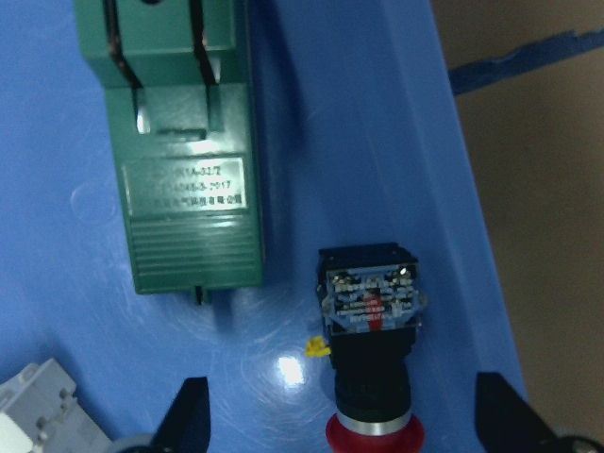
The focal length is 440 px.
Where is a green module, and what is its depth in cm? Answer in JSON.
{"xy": [168, 60], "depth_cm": 11.7}
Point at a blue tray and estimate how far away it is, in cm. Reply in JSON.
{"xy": [365, 164], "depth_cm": 16.9}
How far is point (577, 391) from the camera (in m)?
0.204
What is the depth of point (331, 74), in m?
0.160
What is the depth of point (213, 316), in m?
0.180
